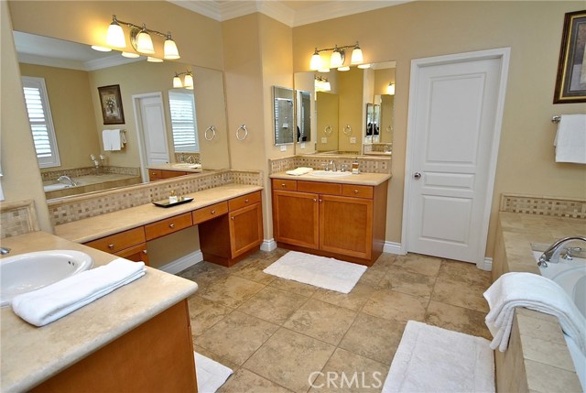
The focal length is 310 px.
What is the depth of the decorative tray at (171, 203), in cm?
273.8
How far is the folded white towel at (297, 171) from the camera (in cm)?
364.1
